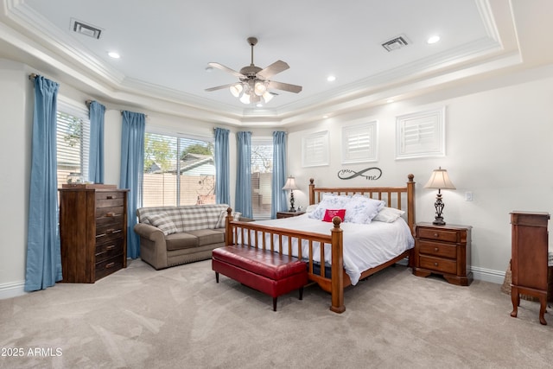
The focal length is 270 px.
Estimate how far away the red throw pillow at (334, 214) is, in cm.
414.8
